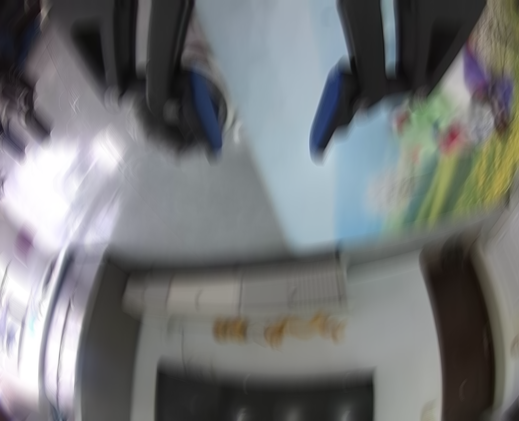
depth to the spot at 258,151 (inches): 9.6
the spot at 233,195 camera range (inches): 37.5
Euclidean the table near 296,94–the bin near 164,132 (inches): 14.1
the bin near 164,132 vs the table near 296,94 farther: bin
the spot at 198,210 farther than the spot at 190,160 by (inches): 8.7
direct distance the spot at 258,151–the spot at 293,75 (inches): 3.9
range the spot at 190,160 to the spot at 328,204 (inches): 26.3
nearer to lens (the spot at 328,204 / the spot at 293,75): spot at 293,75
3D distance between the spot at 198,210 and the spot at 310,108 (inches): 36.1
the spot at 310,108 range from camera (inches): 7.8
